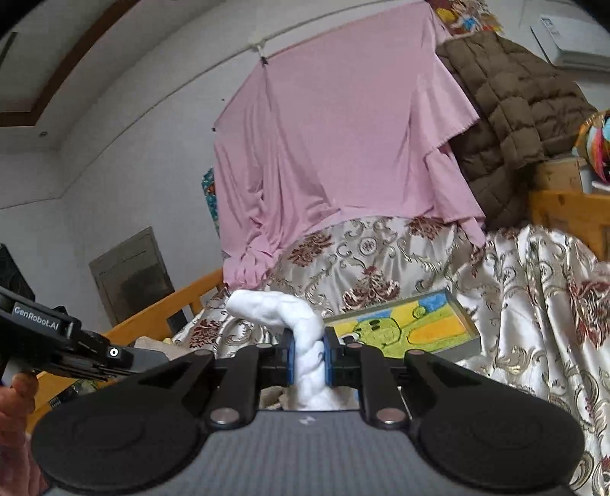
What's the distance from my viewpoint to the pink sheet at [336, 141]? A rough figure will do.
The depth is 1.13 meters.
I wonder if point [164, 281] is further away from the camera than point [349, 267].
yes
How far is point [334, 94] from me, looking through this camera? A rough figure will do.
About 1.09 meters from the camera.
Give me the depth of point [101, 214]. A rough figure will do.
1.69 meters or so.
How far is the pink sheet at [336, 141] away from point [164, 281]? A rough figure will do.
About 1.32 meters apart.
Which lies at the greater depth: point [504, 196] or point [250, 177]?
I think point [250, 177].
